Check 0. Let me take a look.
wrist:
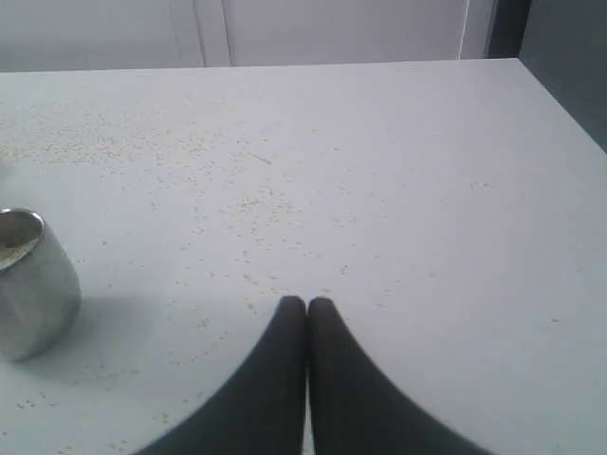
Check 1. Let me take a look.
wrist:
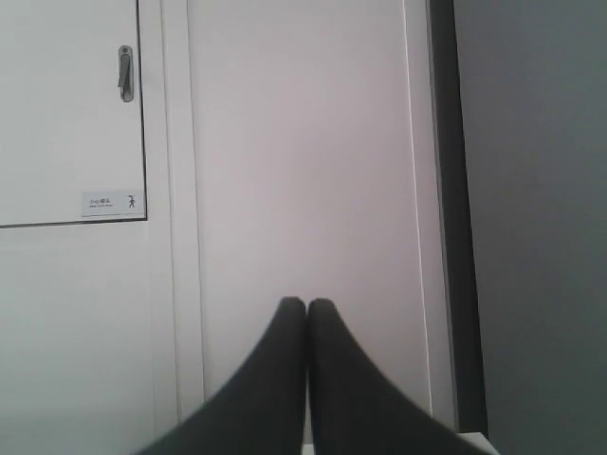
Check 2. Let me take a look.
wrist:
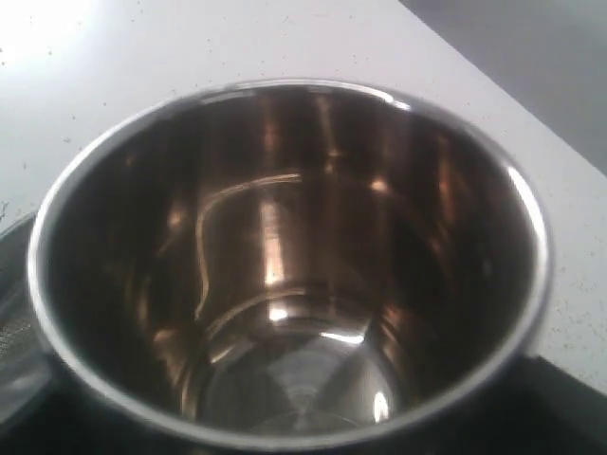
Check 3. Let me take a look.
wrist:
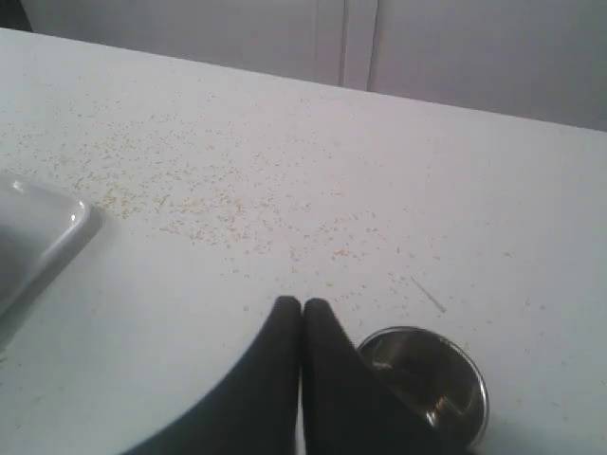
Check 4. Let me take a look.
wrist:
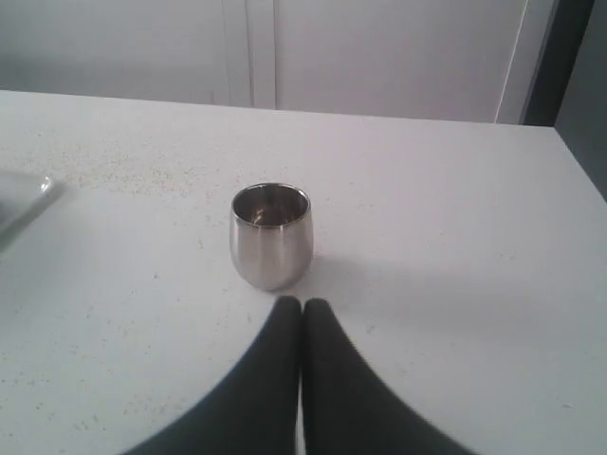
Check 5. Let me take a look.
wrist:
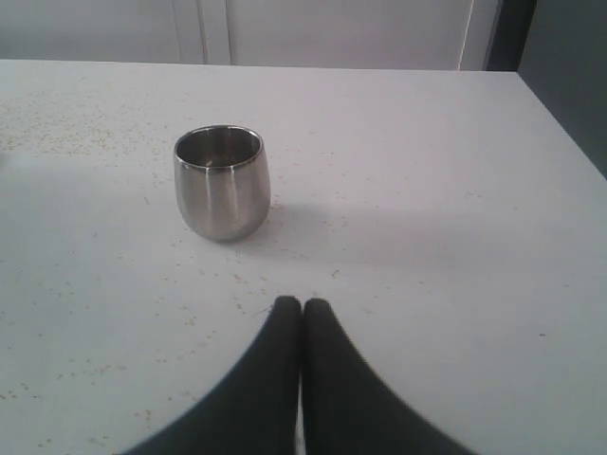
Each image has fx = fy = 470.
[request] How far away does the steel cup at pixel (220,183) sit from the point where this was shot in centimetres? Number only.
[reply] 35.1
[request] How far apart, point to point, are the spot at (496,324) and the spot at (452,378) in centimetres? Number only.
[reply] 5.7
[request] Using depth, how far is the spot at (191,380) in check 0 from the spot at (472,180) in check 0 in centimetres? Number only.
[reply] 31.2
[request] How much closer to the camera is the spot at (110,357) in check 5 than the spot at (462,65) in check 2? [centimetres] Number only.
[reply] 17.3
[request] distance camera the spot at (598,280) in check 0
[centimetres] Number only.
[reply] 34.4
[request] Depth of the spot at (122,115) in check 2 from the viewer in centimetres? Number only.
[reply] 36.3
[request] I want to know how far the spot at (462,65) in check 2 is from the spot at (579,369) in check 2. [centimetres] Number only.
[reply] 30.5
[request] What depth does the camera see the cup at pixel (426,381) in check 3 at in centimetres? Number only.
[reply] 26.5
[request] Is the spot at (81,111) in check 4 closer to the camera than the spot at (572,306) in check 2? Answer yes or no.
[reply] No
